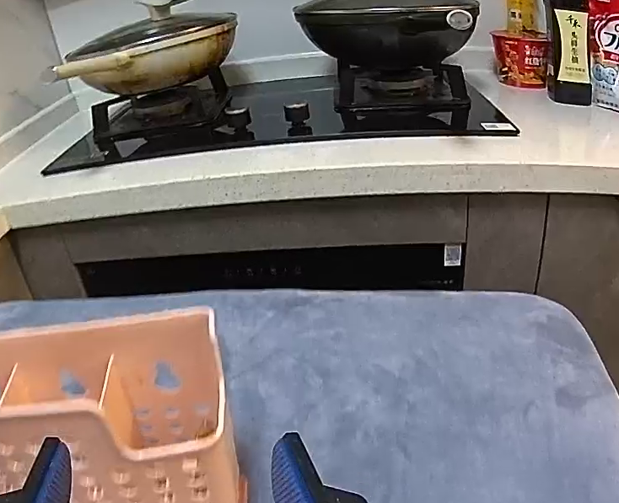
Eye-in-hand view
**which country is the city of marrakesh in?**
morocco

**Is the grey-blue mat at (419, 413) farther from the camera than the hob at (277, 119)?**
no

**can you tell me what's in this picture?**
a kitchen with two lidded pans on a black gas stove, some food packages on the counter, and a pinkish plastic holder on a grey-blue surface in front of the gripper.

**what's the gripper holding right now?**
nothing that i can see

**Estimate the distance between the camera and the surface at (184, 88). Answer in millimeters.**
939 millimetres

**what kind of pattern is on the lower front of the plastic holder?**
rows of small holes

